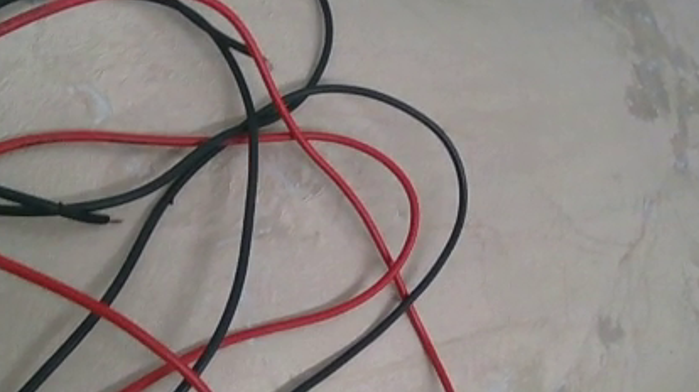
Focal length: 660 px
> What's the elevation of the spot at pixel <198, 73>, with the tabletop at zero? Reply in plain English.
Measured up from the tabletop, the spot at pixel <198, 73> is at 0.0 cm.
